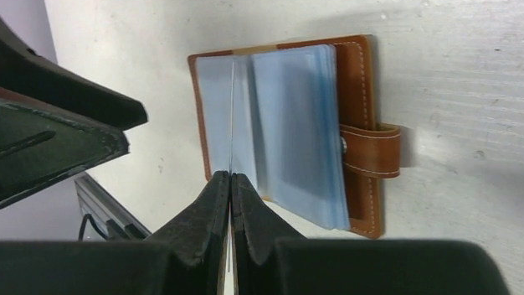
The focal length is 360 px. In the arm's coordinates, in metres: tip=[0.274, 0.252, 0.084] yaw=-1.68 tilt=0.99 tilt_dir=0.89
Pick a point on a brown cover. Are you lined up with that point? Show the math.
Brown cover: at (371, 157)
Where the gripper would land if lowered straight down: (321, 143)
Gap right in the picture ≈ 0.027 m
Gap up in the picture ≈ 0.001 m
Picture right, in the arm's axes = (cos(yaw), sin(yaw)) = (cos(-1.68), sin(-1.68)) = (-0.109, -0.994)
Picture up, in the arm's axes = (-sin(yaw), cos(yaw)) = (0.994, -0.109)
Move = gap right * picture right + gap up * picture up = 0.027 * (-0.109, -0.994) + 0.001 * (0.994, -0.109) = (-0.002, -0.027) m
Goal = tip + move = (0.274, 0.252) + (-0.002, -0.027) = (0.272, 0.225) m
Length of the move = sqrt((-0.002)^2 + (-0.027)^2) = 0.027 m
Lined up (within 0.02 m)? 0.027 >= 0.02, so no
